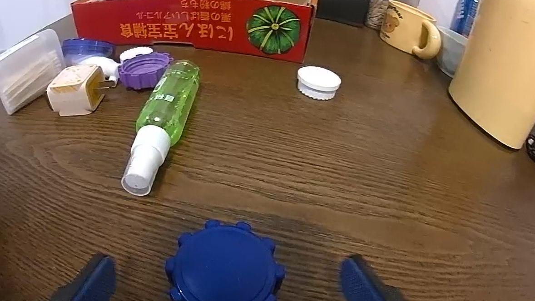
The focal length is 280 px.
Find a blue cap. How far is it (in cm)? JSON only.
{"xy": [226, 282], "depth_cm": 11.0}
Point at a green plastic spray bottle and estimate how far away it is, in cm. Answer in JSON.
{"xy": [167, 105], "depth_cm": 17.5}
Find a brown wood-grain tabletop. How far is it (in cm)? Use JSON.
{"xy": [324, 185], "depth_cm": 17.0}
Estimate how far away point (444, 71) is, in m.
0.334
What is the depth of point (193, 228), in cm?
14.7
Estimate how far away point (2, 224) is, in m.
0.141
